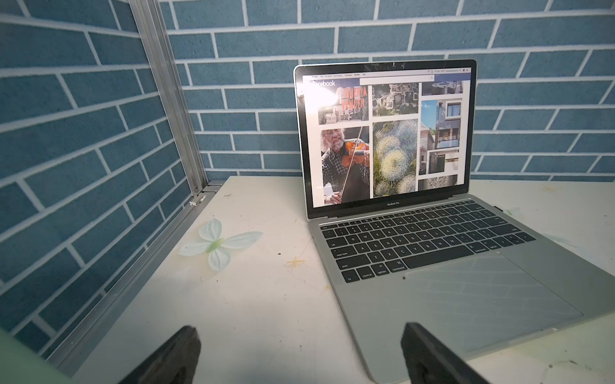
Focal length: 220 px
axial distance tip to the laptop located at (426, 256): 16 centimeters
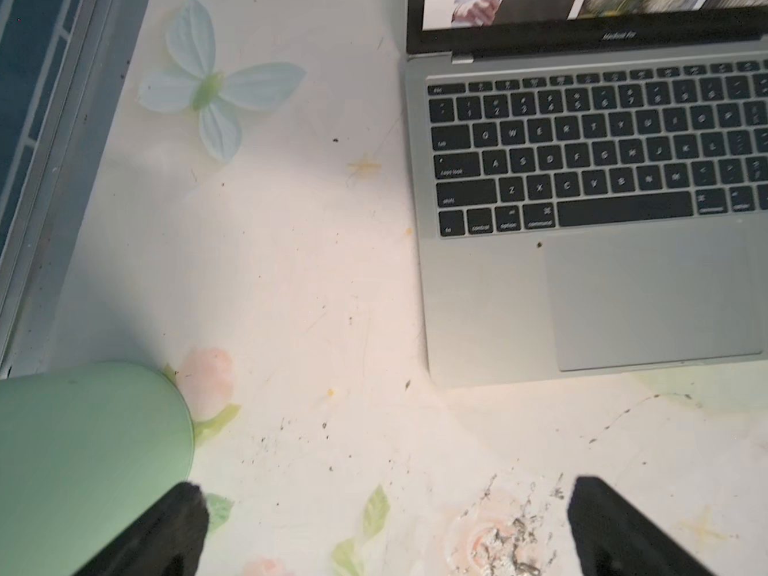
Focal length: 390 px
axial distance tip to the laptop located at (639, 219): 19 centimeters
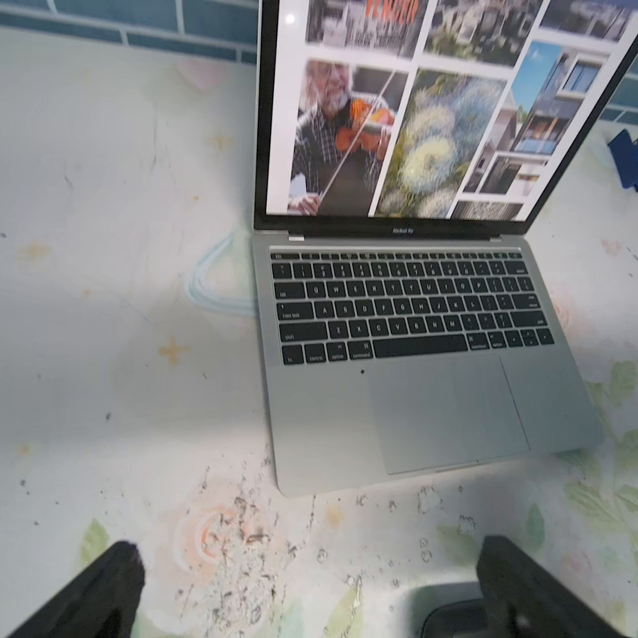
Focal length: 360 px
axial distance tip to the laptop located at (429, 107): 26 centimeters
